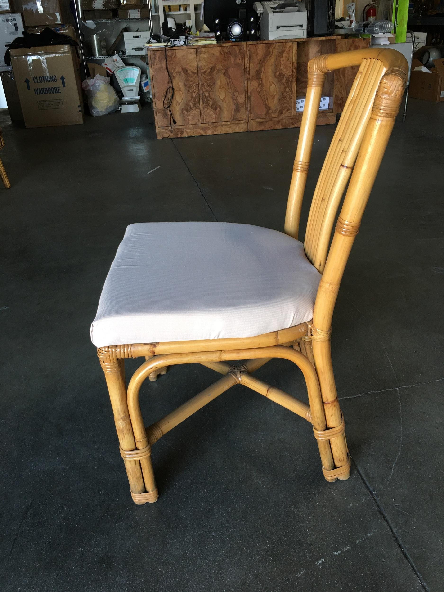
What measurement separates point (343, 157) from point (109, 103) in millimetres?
4975

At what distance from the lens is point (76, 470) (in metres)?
1.08

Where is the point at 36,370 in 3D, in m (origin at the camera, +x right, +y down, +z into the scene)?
(-0.56, 0.23, 1.42)

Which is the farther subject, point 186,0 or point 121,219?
point 186,0

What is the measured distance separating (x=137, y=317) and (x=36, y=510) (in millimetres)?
526

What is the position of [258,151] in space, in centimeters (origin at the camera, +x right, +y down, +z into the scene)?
(29, -113, 366)

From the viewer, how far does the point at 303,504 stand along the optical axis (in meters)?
0.96

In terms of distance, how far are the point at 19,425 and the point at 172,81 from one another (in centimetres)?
357

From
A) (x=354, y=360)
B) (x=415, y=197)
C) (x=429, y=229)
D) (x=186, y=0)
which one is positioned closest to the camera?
(x=354, y=360)

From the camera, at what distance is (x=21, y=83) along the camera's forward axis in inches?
185

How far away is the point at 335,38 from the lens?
420 cm

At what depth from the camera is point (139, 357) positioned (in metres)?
1.50

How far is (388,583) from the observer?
2.68ft

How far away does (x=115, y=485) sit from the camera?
1.04 meters

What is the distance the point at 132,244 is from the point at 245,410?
0.53 meters

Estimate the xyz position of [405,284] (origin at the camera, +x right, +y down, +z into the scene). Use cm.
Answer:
(69, -4, 175)

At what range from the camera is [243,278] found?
0.87 meters

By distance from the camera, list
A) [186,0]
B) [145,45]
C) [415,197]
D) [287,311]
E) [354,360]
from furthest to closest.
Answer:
[186,0]
[145,45]
[415,197]
[354,360]
[287,311]

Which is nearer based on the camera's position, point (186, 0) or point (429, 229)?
point (429, 229)

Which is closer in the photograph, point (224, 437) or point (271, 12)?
point (224, 437)

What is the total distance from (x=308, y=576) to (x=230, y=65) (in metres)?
4.06

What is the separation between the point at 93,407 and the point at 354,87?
997 mm

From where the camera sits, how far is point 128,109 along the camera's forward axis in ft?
17.6
